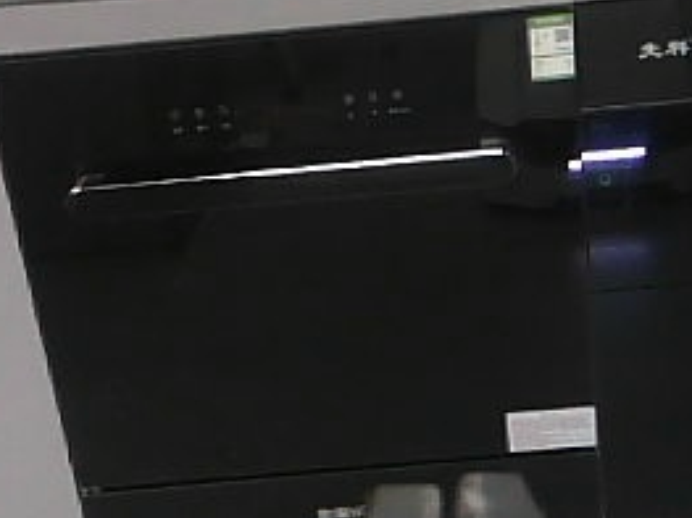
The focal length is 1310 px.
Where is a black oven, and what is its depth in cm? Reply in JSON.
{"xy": [301, 240], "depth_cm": 133.8}
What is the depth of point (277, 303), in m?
1.365
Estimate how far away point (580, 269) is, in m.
1.363
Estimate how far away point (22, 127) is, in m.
1.287
